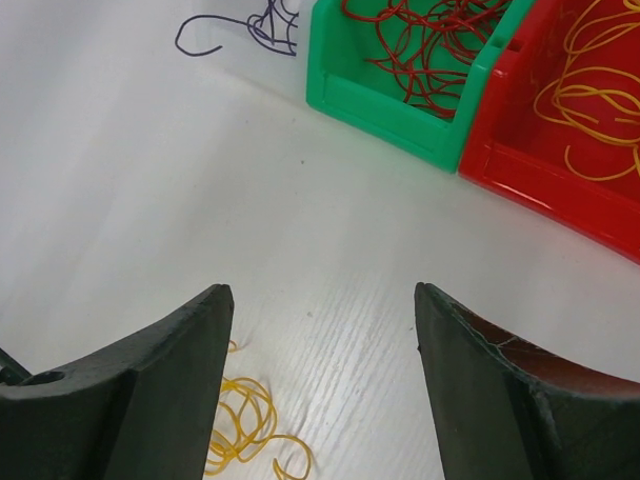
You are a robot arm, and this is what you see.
The camera sees the point at x=362, y=111 at a depth of 30.0 cm.
Relative to the camera, the point at x=66, y=380 sits at a depth of 7.3 cm.
The direct distance between the point at x=214, y=410 and the point at x=66, y=380 works out to 5.9 cm.
The distance between the lens and the point at x=20, y=203 is 44.9 cm.
Of the two, the point at x=553, y=125 and the point at x=165, y=336, the one nearest the camera is the point at x=165, y=336.
From where the picture was taken, the point at x=214, y=410 is about 12.6 cm away.
The point at x=377, y=230 lies at roughly 31.2 cm from the camera.
